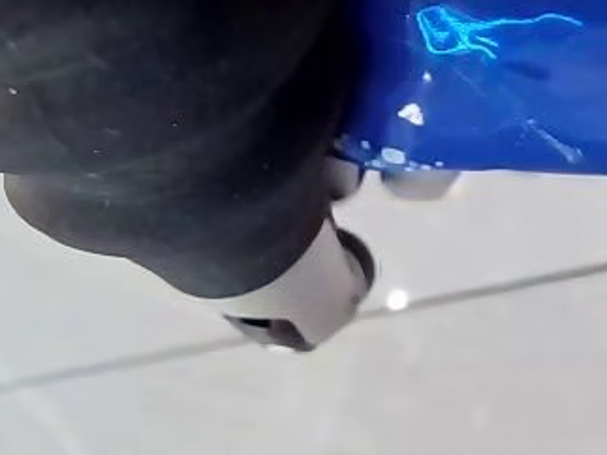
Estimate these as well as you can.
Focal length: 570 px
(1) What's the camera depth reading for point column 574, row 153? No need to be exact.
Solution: About 72 millimetres.
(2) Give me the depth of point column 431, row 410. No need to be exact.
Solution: About 749 millimetres.
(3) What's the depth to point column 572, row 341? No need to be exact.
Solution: About 589 millimetres.
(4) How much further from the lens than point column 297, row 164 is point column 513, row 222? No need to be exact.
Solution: About 456 millimetres.
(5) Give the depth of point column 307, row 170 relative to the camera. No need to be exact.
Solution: About 85 millimetres.
